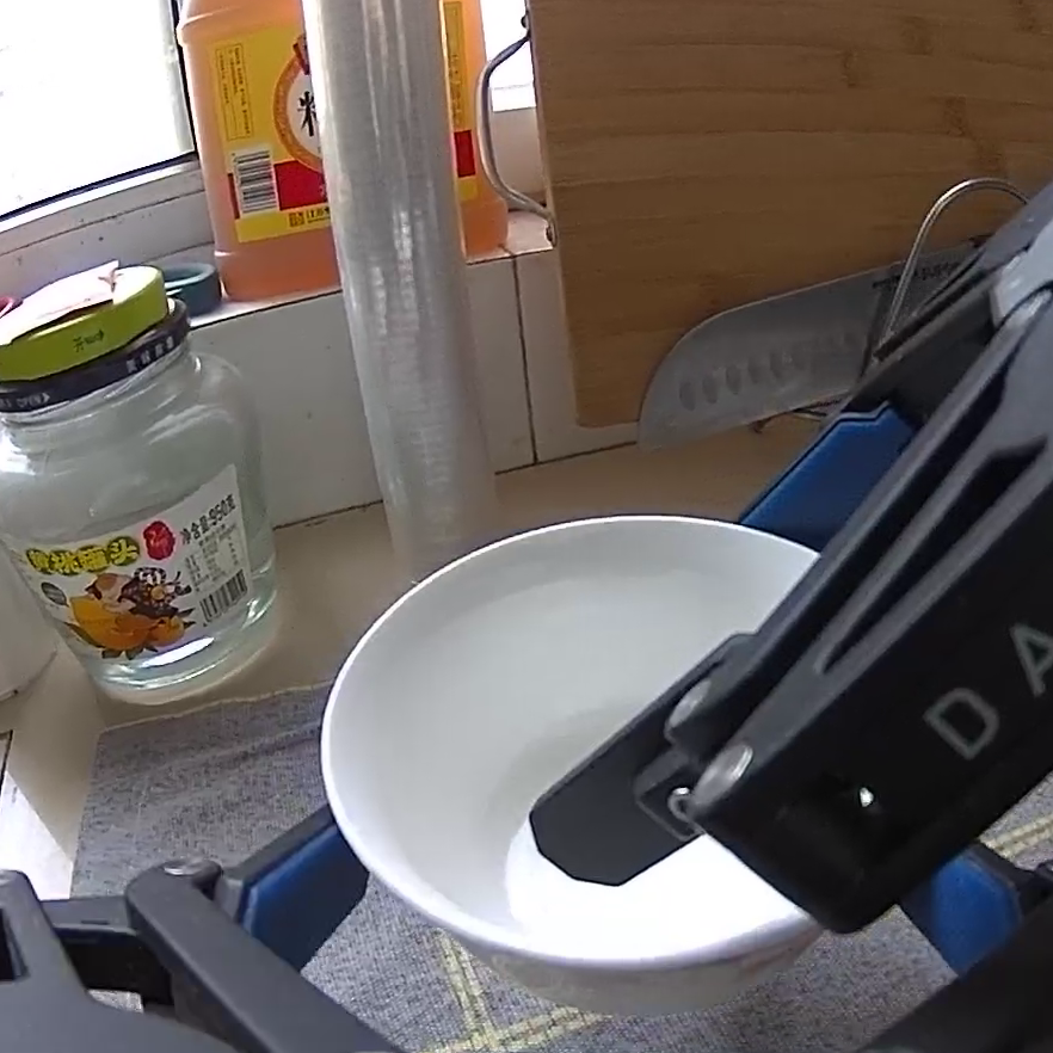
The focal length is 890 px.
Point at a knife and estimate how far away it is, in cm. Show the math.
Position in the image: (784, 352)
Endpoints: (756, 301), (787, 412)
Span in the image = √((787 - 756)² + (412 - 301)²) = 115 px
Real span ≈ 4.8 cm
Depth = focal length × real span / span in the image = 890 × 4.8 / 115 = 37.1 cm
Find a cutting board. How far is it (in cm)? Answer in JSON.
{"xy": [771, 67], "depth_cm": 32.3}
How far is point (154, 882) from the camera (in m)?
0.090
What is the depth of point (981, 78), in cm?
34.3
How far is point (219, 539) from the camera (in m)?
0.295
